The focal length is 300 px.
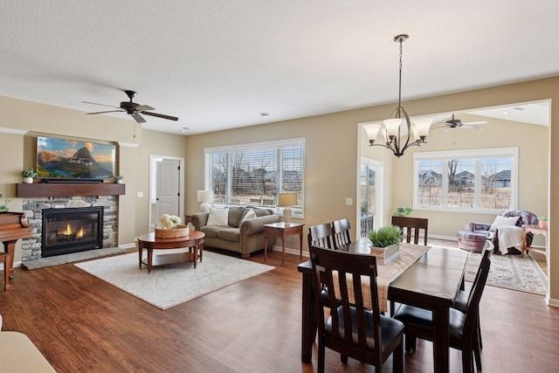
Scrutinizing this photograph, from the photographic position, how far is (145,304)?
3.33m

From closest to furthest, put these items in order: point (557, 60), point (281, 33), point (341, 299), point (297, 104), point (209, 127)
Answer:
point (341, 299) < point (281, 33) < point (557, 60) < point (297, 104) < point (209, 127)

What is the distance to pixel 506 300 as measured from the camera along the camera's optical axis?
3.59m

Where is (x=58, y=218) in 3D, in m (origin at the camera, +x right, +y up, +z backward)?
(-3.96, -0.58, -5.30)

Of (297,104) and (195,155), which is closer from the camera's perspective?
(297,104)

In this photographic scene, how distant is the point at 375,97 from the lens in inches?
174

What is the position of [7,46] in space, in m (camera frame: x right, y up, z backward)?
(-2.64, 1.36, -2.87)

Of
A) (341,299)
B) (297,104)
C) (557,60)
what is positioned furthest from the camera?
(297,104)

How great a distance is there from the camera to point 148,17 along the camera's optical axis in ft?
7.76

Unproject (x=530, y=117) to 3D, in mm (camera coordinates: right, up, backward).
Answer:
(5006, 1376, -5891)

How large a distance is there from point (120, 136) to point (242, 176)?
2632 mm

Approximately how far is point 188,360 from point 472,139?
7.68 metres

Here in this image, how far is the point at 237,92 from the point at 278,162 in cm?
229

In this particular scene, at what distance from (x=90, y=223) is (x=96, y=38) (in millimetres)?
4168

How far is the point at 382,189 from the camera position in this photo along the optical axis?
24.4 ft

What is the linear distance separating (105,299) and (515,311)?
4658 millimetres

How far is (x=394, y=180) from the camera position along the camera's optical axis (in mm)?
8344

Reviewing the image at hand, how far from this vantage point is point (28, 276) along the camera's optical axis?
4.23m

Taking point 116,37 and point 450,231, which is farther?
point 450,231

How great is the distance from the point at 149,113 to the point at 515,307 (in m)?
5.11

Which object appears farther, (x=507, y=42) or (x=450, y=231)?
(x=450, y=231)

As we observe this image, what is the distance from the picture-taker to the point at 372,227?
6.88m

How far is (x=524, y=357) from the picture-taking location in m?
2.39
